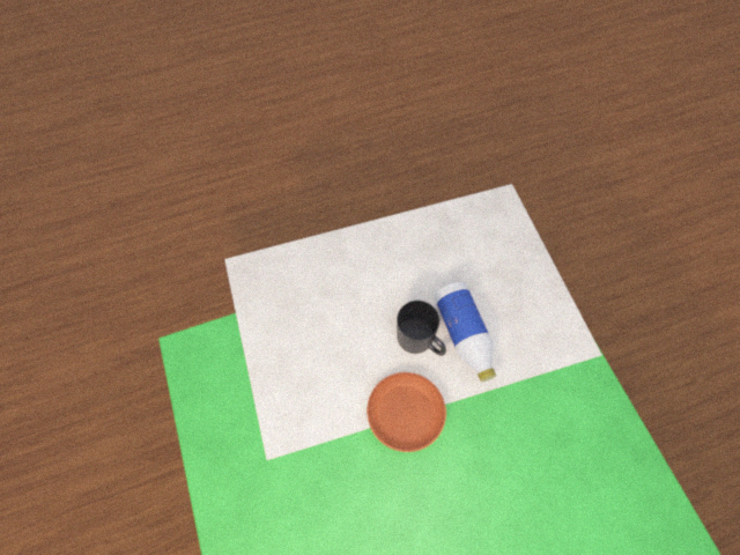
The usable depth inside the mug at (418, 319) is 7 cm.
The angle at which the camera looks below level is 63°.
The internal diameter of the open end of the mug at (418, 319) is 7 cm.
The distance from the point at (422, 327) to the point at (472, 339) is 10 cm.
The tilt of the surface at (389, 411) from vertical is 90°.
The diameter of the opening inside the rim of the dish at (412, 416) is 13 cm.
